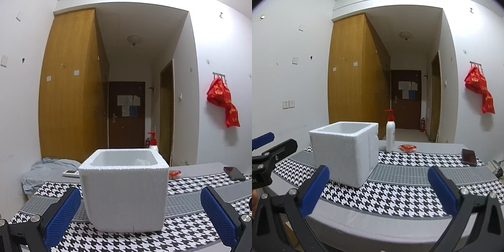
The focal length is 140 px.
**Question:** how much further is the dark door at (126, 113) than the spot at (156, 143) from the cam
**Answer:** ~3.53 m.

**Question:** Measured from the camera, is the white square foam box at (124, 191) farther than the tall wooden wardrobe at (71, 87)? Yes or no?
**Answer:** No.

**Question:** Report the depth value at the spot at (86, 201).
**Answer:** ~0.26 m.

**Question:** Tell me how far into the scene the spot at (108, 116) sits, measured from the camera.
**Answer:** ~4.07 m.

